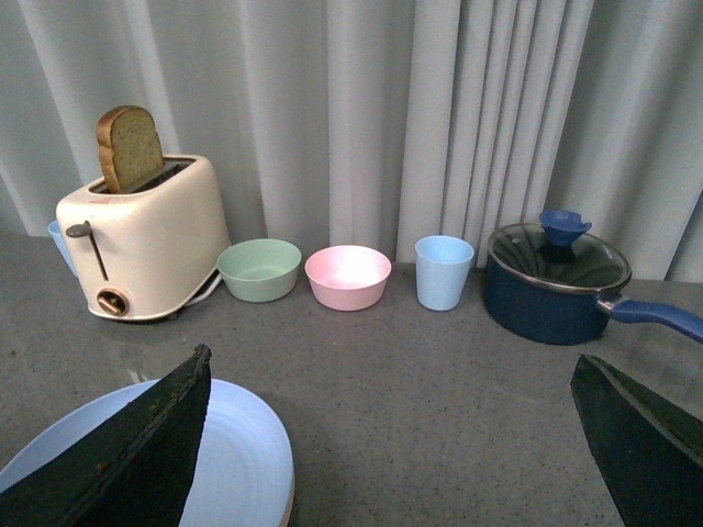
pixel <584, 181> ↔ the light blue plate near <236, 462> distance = 559 mm.
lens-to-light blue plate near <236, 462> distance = 367 mm.
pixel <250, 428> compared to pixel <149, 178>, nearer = Pixel <250, 428>.
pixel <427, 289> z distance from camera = 566 mm.
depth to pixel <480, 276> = 650 mm.
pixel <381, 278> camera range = 599 mm.
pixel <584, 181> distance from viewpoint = 602 mm.
